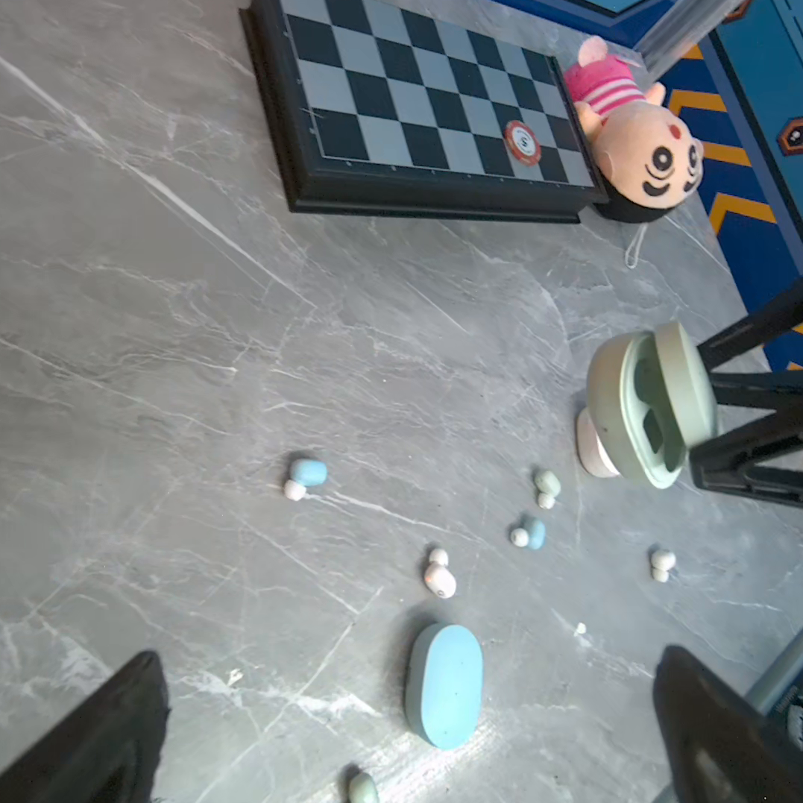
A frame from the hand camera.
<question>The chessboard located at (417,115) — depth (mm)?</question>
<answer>384 mm</answer>
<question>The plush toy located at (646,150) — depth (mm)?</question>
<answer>479 mm</answer>
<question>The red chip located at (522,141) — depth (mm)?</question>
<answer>441 mm</answer>
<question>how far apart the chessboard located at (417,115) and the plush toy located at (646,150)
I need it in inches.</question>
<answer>9.5 in</answer>
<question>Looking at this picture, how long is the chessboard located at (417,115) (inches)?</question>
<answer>12.8 in</answer>
